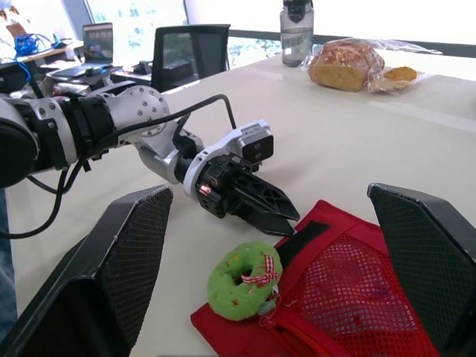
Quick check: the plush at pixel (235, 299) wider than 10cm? nope
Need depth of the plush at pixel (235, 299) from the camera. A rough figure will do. 9in
